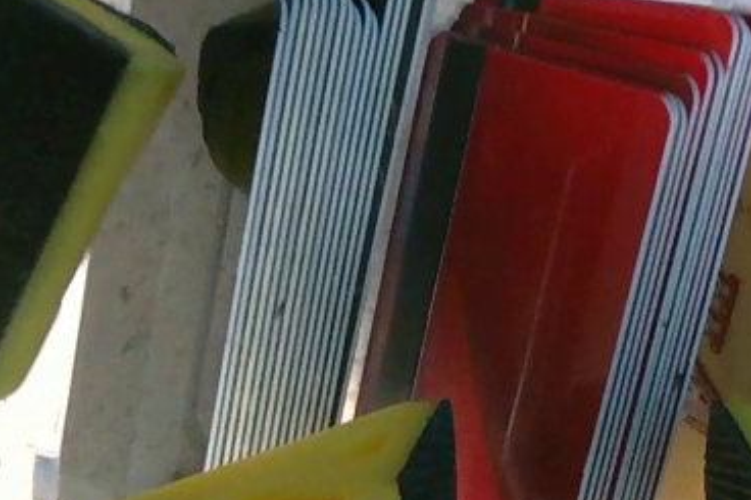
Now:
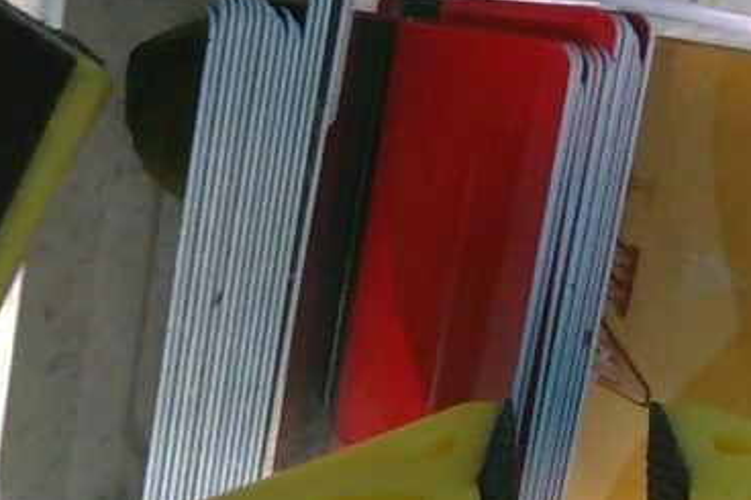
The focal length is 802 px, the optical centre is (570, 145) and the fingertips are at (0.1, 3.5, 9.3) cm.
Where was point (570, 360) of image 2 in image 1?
[659, 400]
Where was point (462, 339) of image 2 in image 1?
[543, 369]
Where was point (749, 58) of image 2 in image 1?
out of view
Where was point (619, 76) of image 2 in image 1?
[732, 87]
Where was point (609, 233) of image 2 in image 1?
[710, 261]
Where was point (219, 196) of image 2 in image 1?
[285, 197]
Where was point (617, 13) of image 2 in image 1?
[733, 15]
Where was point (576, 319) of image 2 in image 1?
[668, 356]
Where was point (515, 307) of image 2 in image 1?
[602, 341]
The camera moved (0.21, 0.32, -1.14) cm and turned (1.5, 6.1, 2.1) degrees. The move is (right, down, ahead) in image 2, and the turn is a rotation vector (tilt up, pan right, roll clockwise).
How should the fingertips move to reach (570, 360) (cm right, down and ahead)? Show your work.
Match in image 1: (659, 400)
Lens distortion: small
Without the rotation = (659, 400) rotated by (-1.5, -6.1, -2.1) degrees = (583, 420)
Parallax in y = 420 - 360 = 60 px
Pixels from centre = 420 - 145 = 275 px
Depth = (focal length × move down - pixels from centre × move ahead) / parallax = (802 × 0.32 - 275 × (-1.14)) / 60 = (256.64 - (-313.5)) / 60 = 570.14 / 60 = 9.5 cm
Right of the camera = (x - centre x) × depth / focal length = (570 - 570) × 9.5 / 802 = 0.0 cm
Down from the camera = (y - centre y) × depth / focal length = (360 - 145) × 9.5 / 802 = 2.5 cm
From the fingertips = (right, down, depth) - fingertips = (0.0, 2.5, 9.5) - (0.1, 3.5, 9.3) = (-0.1, -1.0, 0.2) cm
Would the fingertips close on that exact spot? maybe
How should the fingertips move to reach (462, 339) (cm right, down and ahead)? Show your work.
Match in image 1: (543, 369)
Lens distortion: small
Without the rotation = (543, 369) rotated by (-1.5, -6.1, -2.1) degrees = (465, 396)
Parallax in y = 396 - 339 = 57 px
Pixels from centre = 396 - 145 = 251 px
Depth = (focal length × move down - pixels from centre × move ahead) / parallax = (802 × 0.32 - 251 × (-1.14)) / 57 = (256.64 - (-286.14)) / 57 = 542.78 / 57 = 9.5 cm
Right of the camera = (x - centre x) × depth / focal length = (462 - 570) × 9.5 / 802 = -1.3 cm
Down from the camera = (y - centre y) × depth / focal length = (339 - 145) × 9.5 / 802 = 2.3 cm
From the fingertips = (right, down, depth) - fingertips = (-1.3, 2.3, 9.5) - (0.1, 3.5, 9.3) = (-1.4, -1.2, 0.2) cm
Would the fingertips close on that exact spot? maybe
